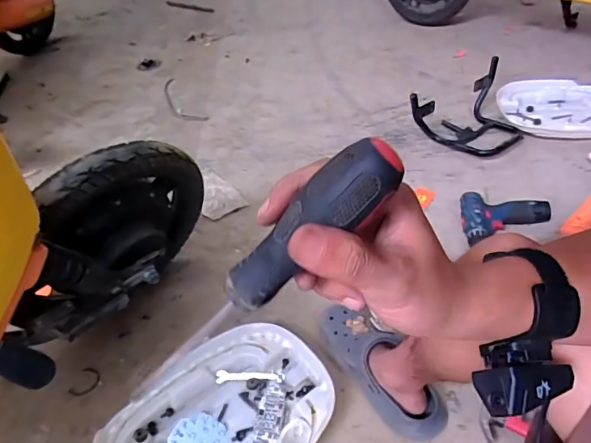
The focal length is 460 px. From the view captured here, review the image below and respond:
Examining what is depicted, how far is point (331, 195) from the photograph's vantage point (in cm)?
20.1

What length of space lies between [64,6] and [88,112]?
84.2 cm

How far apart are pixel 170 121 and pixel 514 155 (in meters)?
0.982

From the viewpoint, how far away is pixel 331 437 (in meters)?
0.692

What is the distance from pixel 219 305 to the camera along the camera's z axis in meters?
0.919

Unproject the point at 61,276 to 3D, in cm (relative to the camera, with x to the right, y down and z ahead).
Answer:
(-28.6, 6.7, 59.2)

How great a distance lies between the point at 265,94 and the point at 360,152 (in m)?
1.378

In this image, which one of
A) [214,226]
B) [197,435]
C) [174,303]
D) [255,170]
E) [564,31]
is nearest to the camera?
[197,435]

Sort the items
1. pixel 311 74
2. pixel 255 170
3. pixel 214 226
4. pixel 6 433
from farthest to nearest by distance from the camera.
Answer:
pixel 311 74
pixel 255 170
pixel 214 226
pixel 6 433

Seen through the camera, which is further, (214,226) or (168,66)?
(168,66)

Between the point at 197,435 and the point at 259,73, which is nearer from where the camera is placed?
the point at 197,435

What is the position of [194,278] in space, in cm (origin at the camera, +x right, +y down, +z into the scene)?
(-20.9, 11.9, 97.9)

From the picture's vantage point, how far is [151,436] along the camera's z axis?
0.727 m

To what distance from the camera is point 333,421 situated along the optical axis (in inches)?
27.95

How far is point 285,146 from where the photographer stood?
1304 mm

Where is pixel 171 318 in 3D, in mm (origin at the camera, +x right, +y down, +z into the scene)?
(-239, 188, 917)

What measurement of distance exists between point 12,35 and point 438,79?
4.883 feet

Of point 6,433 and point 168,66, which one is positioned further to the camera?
point 168,66

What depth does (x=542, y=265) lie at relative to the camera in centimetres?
28.1

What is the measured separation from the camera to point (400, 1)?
183.2cm

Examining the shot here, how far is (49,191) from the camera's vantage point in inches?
25.02

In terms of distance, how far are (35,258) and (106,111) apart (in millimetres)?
1094

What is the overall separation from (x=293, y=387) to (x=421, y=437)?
215mm
